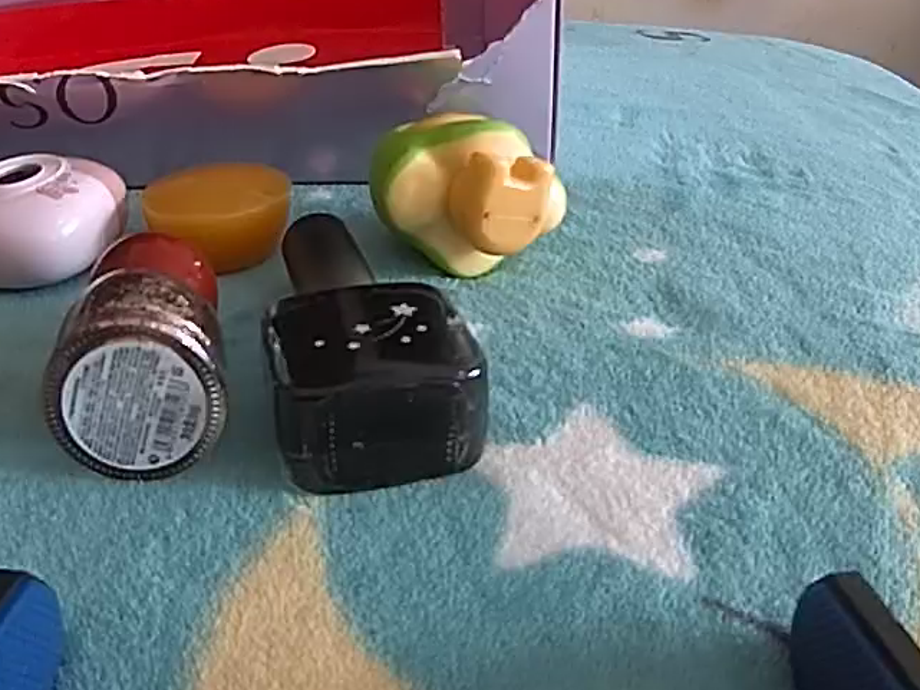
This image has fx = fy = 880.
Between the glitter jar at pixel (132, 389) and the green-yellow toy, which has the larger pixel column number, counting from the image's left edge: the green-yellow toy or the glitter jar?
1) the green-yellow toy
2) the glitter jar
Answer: 1
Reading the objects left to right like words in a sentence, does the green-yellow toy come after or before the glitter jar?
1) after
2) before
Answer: 1
